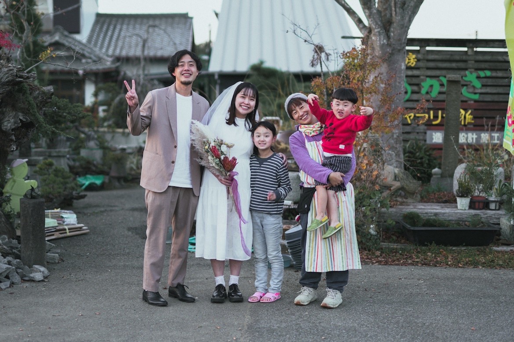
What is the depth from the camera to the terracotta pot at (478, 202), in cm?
725.0
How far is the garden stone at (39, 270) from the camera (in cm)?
525.0
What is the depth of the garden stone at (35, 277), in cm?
508.6
